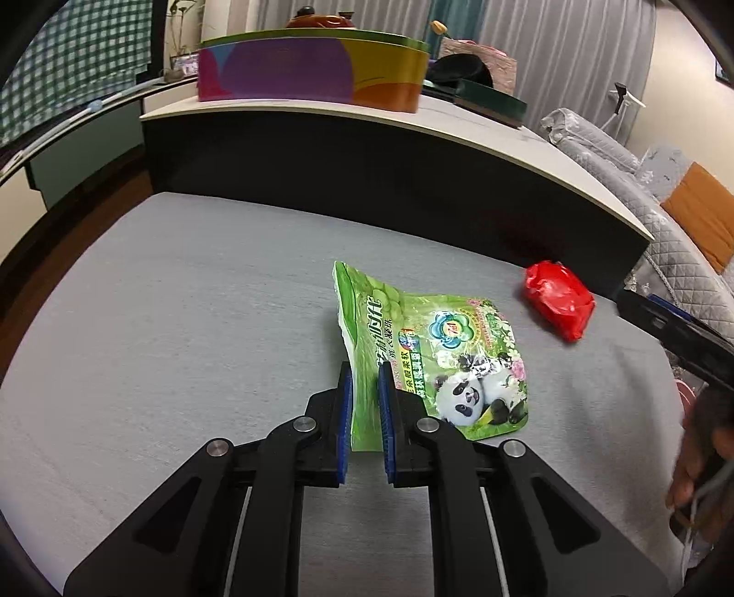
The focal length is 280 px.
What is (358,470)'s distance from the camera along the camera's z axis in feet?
0.39

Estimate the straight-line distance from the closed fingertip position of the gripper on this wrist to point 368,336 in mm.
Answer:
19

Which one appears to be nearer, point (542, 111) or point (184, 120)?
point (184, 120)

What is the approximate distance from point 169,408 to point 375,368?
117 mm

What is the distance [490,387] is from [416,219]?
0.16 m

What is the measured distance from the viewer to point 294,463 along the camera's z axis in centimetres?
6.2

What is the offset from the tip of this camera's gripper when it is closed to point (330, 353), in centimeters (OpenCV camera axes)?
(-2.2, -0.4, 3.2)

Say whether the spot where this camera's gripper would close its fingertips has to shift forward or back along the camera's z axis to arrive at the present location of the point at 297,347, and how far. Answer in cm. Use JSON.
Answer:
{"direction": "forward", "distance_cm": 3.1}

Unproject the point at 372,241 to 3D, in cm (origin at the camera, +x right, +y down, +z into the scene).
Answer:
(0.4, -5.0, 23.9)

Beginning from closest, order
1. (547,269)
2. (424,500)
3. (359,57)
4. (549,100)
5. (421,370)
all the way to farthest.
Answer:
(424,500)
(421,370)
(359,57)
(547,269)
(549,100)

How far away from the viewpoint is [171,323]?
154 millimetres

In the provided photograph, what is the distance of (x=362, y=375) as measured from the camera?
0.12 metres

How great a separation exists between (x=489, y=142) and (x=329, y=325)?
20.2 cm

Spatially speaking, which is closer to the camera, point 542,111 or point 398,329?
point 398,329

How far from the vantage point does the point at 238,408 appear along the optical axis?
0.13m

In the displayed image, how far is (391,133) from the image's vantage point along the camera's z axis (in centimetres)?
19.2

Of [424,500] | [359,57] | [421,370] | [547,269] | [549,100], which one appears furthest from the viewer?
[549,100]

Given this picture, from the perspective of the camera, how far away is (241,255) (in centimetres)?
20.5

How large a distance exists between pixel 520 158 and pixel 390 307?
0.553ft

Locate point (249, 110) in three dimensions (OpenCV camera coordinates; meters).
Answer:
(-0.102, -0.163, 0.189)

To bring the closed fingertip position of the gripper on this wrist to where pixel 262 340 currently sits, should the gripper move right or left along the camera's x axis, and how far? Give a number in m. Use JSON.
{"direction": "left", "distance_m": 0.063}

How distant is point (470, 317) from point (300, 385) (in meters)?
0.11

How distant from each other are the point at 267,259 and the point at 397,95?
7.13 inches

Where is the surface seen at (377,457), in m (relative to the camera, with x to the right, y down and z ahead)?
(0.005, 0.079, 0.126)

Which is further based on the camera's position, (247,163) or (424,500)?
(247,163)

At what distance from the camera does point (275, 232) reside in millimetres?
229

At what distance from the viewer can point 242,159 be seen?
0.22 metres
